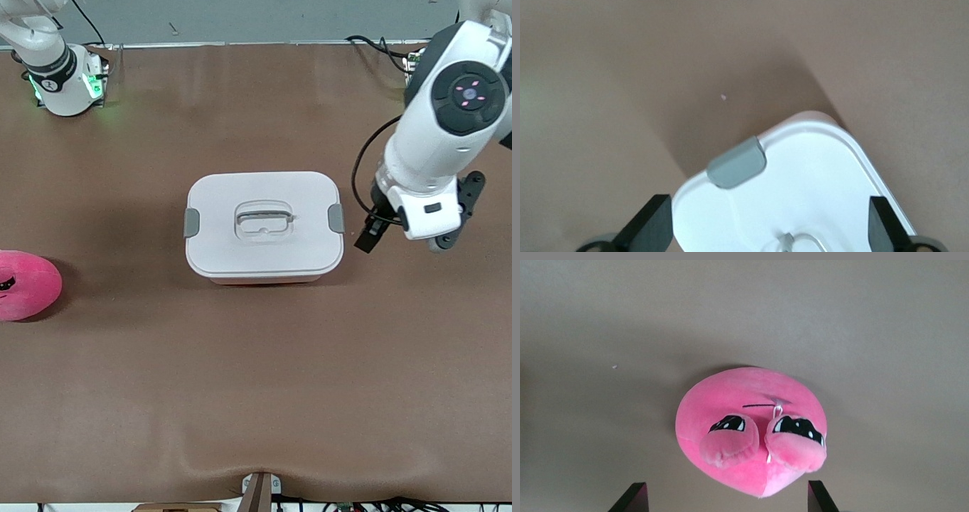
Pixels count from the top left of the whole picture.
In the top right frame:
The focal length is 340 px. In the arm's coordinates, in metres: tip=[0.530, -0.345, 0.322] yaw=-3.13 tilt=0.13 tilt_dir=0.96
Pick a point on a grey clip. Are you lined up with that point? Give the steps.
Grey clip: at (737, 162)
Where the gripper would land: (801, 86)
Gap right in the picture ≈ -0.059 m
Gap up in the picture ≈ -0.049 m
Picture right, in the arm's axes = (cos(yaw), sin(yaw)) = (cos(-3.13), sin(-3.13)) = (-1.000, -0.012)
Picture up, in the arm's axes = (-sin(yaw), cos(yaw)) = (0.012, -1.000)
Move = gap right * picture right + gap up * picture up = -0.059 * (-1.000, -0.012) + (-0.049) * (0.012, -1.000) = (0.058, 0.050) m
New position = tip + move = (0.530, -0.345) + (0.058, 0.050) = (0.588, -0.295) m
Distance to move = sqrt(0.058^2 + 0.050^2) = 0.077 m
Lined up (within 0.02 m)? 0.077 >= 0.02, so no
